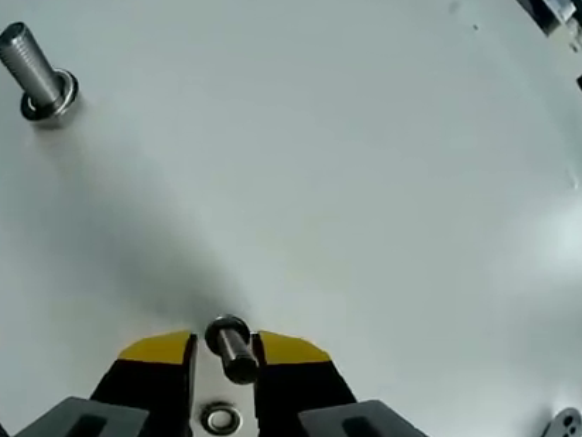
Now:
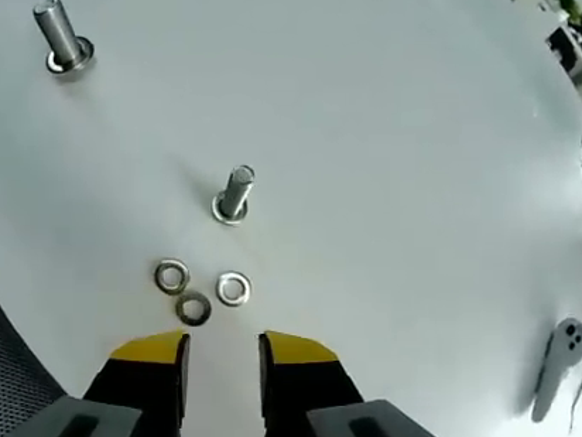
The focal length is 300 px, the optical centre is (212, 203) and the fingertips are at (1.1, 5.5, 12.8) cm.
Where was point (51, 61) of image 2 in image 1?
[29, 102]
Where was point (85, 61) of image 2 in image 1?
[67, 103]
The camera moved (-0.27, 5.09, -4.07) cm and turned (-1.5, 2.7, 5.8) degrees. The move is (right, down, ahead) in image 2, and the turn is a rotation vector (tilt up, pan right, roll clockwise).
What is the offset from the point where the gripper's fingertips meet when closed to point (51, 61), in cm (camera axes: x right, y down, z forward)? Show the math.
Same point in image 1: (29, 102)
Lens distortion: significant, but it mostly cancels in the depth
Without the rotation = (29, 102) rotated by (1.5, -2.7, -5.8) degrees = (-3, 110)
Disparity in x = -3 - 51 = -54 px
Pixels from centre = -3 - 212 = -215 px
Depth = (focal length * move right - pixels from centre * move ahead) / disparity = (300 * (-0.27) - (-215) * (-4.07)) / (-54) = (-81 - 875.05) / (-54) = -956.05 / (-54) = 17.7 cm
Right of the camera: about -11.7 cm
Down from the camera: about -10.3 cm
Offset = (right, down, depth) - fingertips = (-11.7, -10.3, 17.7) - (1.1, 5.5, 12.8) = (-12.8, -15.8, 4.9) cm
Between the fingers? no
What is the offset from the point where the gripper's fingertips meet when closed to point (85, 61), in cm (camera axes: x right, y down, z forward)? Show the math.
Same point in image 1: (67, 103)
Lens distortion: too large to triangulate
Estimated depth: about 18.0 cm
Right of the camera: about -8.9 cm
Down from the camera: about -10.0 cm
Offset = (right, down, depth) - fingertips = (-8.9, -10.0, 18.0) - (1.1, 5.5, 12.8) = (-10.0, -15.5, 5.2) cm
Between the fingers? no
